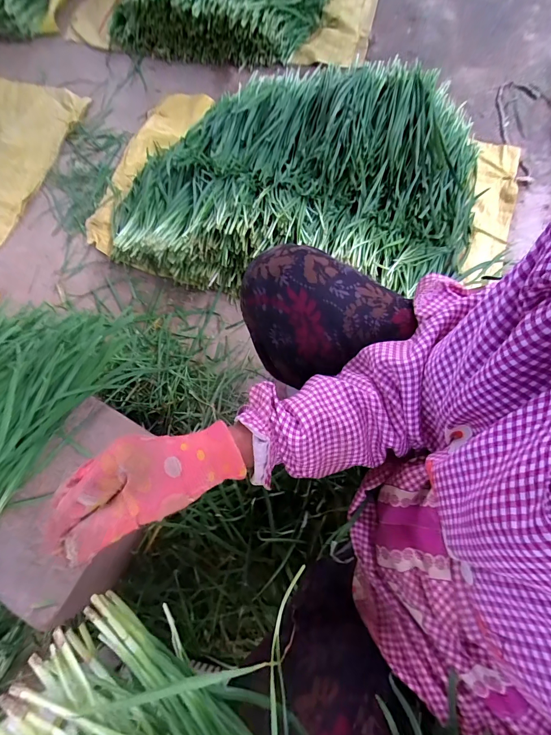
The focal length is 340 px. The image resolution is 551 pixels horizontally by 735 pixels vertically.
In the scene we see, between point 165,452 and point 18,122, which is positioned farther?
point 18,122

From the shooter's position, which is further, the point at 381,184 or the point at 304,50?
the point at 304,50

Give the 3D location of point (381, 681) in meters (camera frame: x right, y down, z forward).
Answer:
(0.094, 0.280, 0.302)

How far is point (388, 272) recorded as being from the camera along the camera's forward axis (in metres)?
0.67

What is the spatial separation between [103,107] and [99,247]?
47.5 centimetres

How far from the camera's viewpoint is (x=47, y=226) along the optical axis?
90.3 cm

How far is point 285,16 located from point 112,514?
123.8 centimetres

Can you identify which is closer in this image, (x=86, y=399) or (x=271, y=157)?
(x=86, y=399)

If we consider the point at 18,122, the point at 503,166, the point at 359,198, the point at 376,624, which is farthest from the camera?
the point at 18,122

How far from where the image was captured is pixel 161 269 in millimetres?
812

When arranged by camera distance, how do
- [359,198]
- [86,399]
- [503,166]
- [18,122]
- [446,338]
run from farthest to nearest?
[18,122], [503,166], [359,198], [86,399], [446,338]

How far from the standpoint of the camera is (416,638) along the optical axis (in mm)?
308

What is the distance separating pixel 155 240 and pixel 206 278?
5.04 inches

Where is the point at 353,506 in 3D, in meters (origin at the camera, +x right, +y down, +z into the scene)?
(0.086, 0.153, 0.371)

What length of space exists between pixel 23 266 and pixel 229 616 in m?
0.94

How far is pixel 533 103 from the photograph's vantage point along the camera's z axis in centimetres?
93.1

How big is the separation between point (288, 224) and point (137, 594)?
0.75 metres

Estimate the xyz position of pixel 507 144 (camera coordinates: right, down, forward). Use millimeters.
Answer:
(597, -574, 873)

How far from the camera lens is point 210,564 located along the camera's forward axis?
23.47 inches

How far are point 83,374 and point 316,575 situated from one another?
0.48m

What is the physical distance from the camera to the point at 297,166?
0.75 m

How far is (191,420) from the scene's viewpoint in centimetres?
64.9

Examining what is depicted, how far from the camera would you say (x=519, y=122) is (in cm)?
91.2
